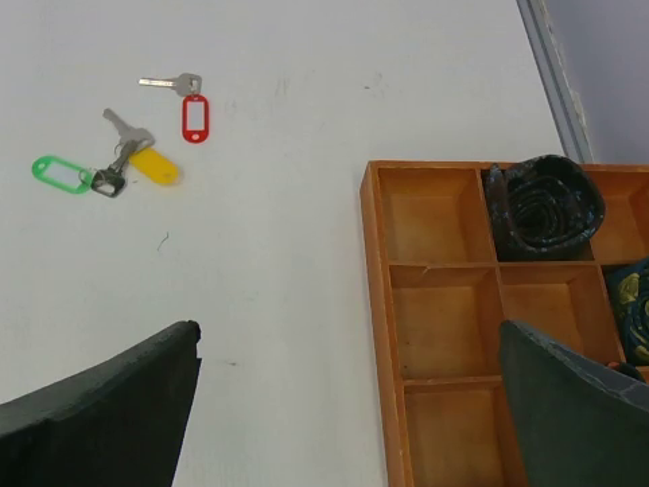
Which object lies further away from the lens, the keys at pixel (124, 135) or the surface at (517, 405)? The keys at pixel (124, 135)
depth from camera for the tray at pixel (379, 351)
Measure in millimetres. 375 millimetres
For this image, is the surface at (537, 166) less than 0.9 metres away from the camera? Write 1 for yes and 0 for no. 1
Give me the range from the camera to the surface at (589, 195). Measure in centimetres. 39.2 centimetres
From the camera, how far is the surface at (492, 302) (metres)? 0.379 metres
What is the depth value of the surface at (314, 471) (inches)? 13.9 inches
